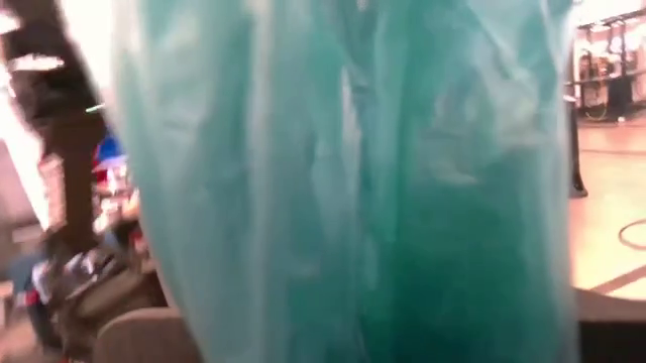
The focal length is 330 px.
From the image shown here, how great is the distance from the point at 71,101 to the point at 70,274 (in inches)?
8.18

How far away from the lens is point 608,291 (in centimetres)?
189.3

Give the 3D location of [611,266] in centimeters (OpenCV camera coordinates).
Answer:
(187.6, 54.3, 211.1)

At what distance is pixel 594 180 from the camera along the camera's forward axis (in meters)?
3.466

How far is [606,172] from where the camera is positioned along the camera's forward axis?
3.577 meters

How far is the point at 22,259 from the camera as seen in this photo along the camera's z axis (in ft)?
6.939

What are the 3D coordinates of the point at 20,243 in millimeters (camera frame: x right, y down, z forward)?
(-2167, 428, 2309)

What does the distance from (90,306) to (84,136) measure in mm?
198

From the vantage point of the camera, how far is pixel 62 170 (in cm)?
33.9

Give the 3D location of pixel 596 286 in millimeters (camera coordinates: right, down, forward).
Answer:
(1656, 629, 1966)

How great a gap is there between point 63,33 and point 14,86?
0.329 ft

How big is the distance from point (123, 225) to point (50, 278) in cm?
201.9

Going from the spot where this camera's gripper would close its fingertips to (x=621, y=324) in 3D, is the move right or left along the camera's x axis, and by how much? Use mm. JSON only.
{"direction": "right", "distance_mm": 20}

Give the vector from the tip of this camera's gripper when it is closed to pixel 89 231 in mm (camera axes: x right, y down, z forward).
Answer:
(-297, 40, 286)

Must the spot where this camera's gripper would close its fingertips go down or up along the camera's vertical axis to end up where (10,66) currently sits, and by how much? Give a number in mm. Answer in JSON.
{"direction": "up", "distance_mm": 121}

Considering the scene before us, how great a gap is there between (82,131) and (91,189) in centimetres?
7.6

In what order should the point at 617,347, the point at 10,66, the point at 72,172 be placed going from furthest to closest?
the point at 72,172 → the point at 10,66 → the point at 617,347

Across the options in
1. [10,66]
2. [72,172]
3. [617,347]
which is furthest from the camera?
[72,172]

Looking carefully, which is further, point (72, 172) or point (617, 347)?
point (72, 172)

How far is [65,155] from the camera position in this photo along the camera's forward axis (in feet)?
1.091

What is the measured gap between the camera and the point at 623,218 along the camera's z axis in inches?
104.26

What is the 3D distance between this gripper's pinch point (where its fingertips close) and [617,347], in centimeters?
7.9

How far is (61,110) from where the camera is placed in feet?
1.002

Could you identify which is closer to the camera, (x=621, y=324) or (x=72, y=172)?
(x=621, y=324)

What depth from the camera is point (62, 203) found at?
1.170ft

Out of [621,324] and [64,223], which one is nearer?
[621,324]

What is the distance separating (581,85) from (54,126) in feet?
22.351
